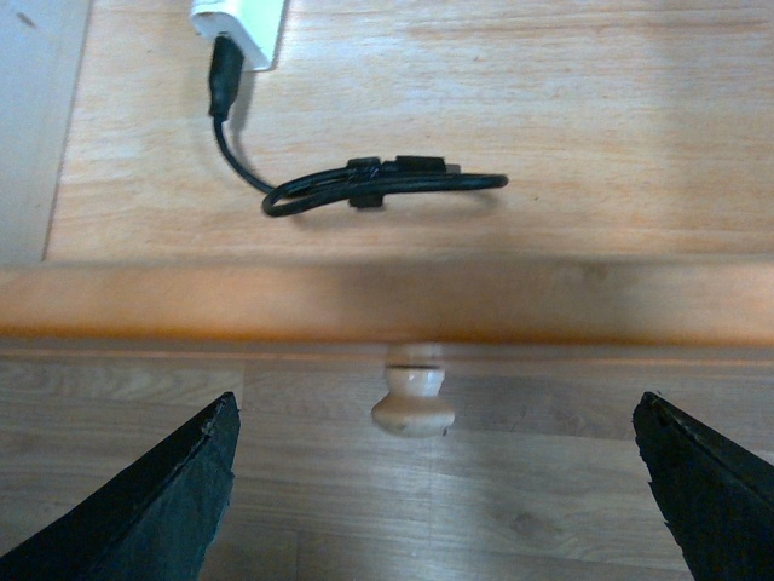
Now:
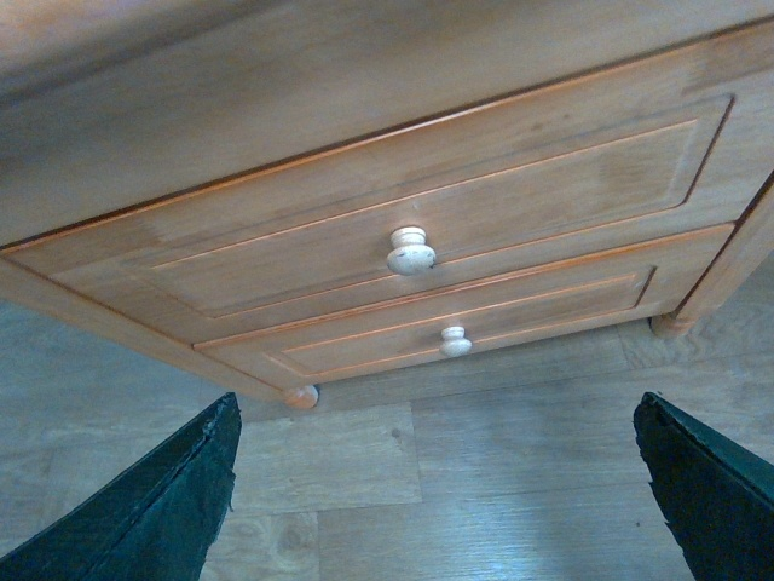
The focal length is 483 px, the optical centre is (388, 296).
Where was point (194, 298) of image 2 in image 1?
out of view
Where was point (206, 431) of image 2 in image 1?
on the gripper
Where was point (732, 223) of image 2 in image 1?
out of view
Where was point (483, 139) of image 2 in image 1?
out of view
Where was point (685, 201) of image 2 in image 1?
out of view
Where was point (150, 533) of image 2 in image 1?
on the gripper
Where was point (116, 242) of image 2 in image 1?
out of view
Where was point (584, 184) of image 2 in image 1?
out of view
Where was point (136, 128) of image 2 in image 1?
out of view
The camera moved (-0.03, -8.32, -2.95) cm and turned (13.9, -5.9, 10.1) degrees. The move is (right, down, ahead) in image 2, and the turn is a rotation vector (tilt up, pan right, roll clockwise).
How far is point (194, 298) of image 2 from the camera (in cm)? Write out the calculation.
Same point in image 1: out of view, so can't triangulate
Depth by eye ≈ 28.5 cm
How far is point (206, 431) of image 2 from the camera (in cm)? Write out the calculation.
Same point in image 1: it moves with the camera, so can't triangulate
Depth by eye ≈ 8.4 cm
